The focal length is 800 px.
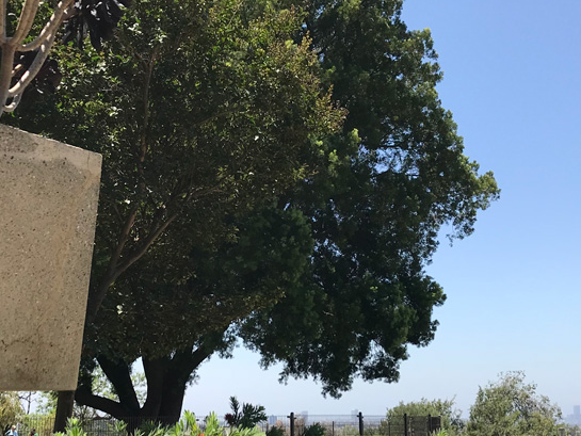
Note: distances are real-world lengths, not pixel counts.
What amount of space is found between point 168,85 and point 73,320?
11.3 m

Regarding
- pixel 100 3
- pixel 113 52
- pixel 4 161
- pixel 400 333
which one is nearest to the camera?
pixel 4 161

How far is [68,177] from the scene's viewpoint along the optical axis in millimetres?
4716

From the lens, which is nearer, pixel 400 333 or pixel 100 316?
pixel 100 316

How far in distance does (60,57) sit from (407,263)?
1227 centimetres

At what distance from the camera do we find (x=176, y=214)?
15808 millimetres

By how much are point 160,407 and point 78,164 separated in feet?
61.3

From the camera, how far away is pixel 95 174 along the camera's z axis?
16.1ft

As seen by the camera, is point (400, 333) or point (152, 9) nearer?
point (152, 9)

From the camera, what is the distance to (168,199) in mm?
15780

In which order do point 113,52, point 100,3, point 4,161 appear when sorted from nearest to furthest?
point 4,161 < point 100,3 < point 113,52

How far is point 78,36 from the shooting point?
14374 millimetres

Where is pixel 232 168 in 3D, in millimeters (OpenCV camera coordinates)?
(-1128, -964, 15800)

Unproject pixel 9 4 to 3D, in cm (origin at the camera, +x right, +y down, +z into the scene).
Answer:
(-560, -425, 1626)

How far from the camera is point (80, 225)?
480 cm

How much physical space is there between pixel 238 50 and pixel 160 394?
34.8ft

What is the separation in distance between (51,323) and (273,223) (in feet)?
49.6

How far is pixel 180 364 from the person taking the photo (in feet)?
73.8

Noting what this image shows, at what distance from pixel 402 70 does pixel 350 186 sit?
3.98 metres

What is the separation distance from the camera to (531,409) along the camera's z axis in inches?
1675

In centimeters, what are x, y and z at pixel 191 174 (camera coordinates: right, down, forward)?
(-194, -85, 1576)

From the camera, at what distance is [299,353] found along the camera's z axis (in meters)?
22.6

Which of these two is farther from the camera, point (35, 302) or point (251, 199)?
point (251, 199)
